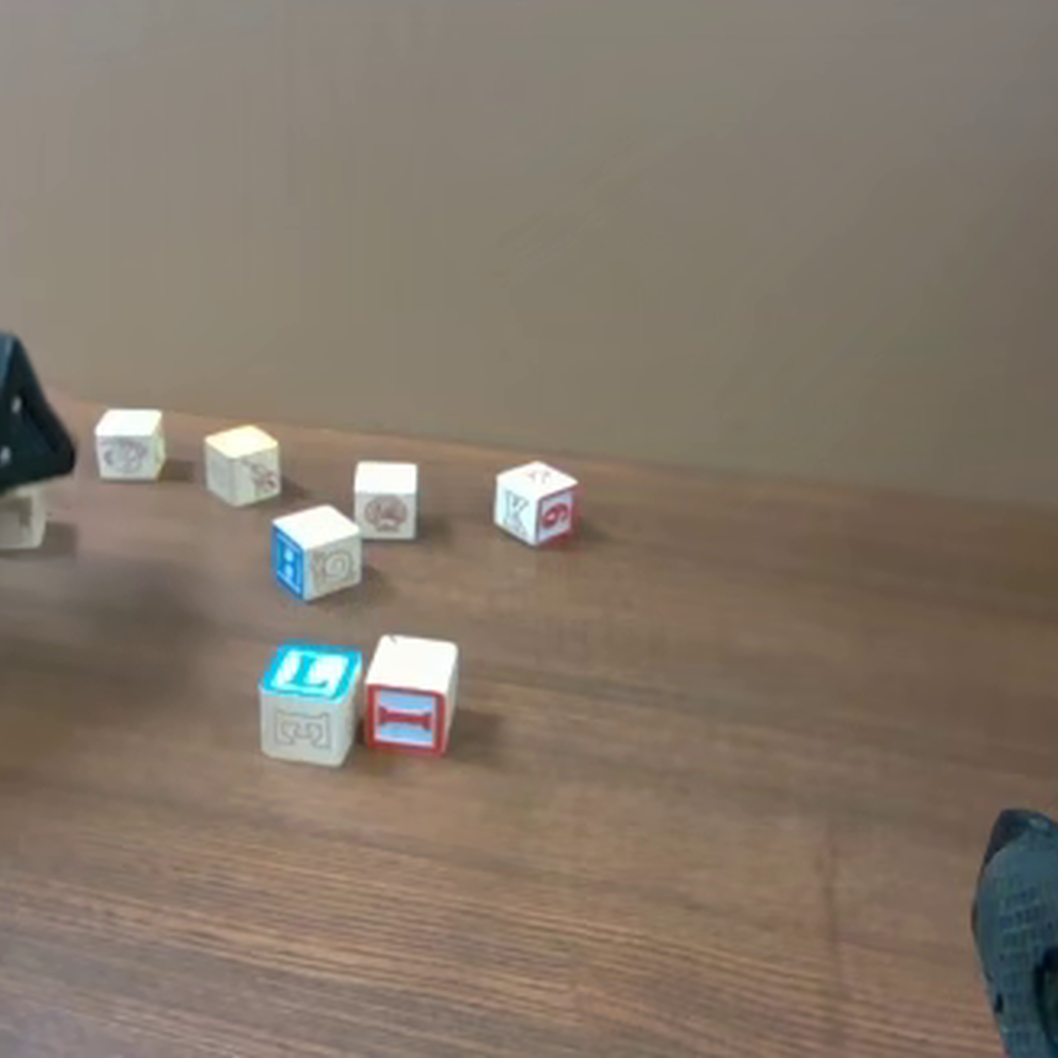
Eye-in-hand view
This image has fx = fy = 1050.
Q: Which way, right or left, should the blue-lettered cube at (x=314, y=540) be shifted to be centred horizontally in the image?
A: right
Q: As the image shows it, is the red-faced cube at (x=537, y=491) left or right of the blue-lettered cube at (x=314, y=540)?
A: right
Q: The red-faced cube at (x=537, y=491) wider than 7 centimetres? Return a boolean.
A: False
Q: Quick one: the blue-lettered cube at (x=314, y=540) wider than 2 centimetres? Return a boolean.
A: True
